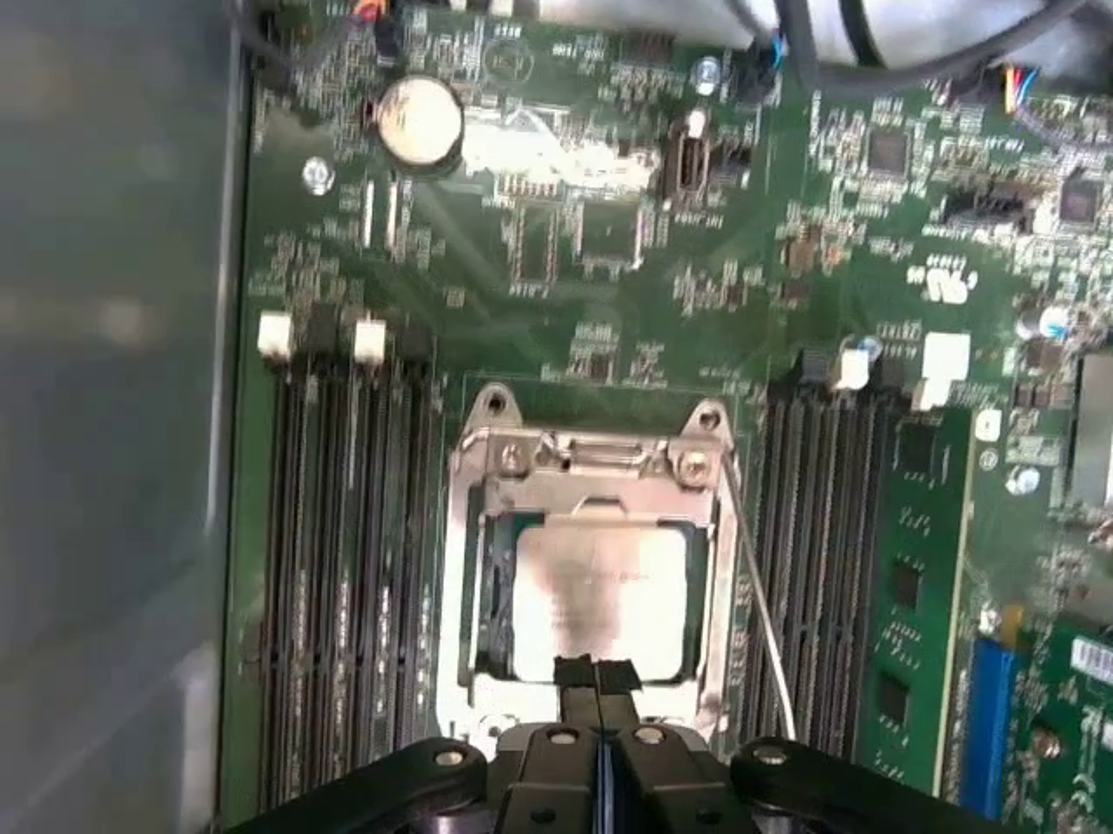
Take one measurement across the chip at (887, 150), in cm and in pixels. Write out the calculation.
Physical span ~ 1.2 cm
Opposite edges: (887, 131), (887, 174)
Apparent span = 174 - 131 = 43 px
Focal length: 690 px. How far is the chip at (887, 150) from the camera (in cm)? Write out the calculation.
Distance = focal length * physical span / apparent span = 690 * 1.2 / 43 = 19.3 cm
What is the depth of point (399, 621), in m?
0.17
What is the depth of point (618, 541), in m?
0.17
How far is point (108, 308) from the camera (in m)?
0.11
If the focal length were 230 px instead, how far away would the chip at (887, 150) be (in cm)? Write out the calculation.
Distance = focal length * physical span / apparent span = 230 * 1.2 / 43 = 6.4 cm
